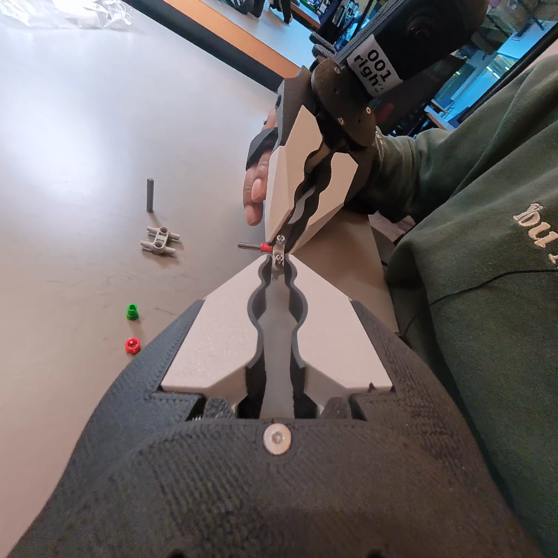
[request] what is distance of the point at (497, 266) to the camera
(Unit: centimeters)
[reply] Approx. 18.5cm
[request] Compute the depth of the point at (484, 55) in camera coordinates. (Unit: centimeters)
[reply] Approx. 450.5cm
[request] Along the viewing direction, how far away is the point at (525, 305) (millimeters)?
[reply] Approx. 168mm
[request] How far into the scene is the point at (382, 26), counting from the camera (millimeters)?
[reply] Approx. 151mm
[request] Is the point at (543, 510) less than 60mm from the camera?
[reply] No
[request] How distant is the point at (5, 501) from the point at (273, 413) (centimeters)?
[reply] Approx. 12.1cm
